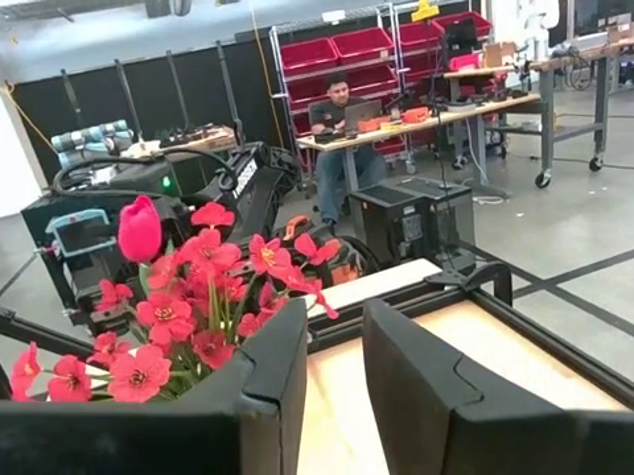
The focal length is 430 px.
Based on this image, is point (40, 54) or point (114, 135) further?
point (40, 54)

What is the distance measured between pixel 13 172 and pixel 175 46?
2222 mm

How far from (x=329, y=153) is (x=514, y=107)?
4.794 feet

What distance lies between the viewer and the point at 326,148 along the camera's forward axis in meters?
2.982

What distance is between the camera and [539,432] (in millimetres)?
43

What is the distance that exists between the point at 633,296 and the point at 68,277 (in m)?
2.982

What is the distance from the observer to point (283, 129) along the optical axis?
172.10 inches

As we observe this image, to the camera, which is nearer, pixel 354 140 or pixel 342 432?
pixel 342 432

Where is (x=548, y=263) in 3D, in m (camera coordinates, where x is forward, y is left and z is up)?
(2.404, -1.276, -0.142)

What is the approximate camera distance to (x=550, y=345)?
577 mm

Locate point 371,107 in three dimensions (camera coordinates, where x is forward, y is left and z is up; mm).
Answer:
(3304, -417, 1001)

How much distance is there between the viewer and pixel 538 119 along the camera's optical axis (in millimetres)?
3601

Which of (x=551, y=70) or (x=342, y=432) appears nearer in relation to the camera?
(x=342, y=432)

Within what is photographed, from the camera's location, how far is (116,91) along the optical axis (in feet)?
13.560

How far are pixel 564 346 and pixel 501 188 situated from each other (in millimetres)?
3350

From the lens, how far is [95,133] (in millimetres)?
2329

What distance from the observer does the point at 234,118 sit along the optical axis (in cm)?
444.9

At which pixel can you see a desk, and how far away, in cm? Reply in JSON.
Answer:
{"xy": [440, 122], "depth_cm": 306.3}
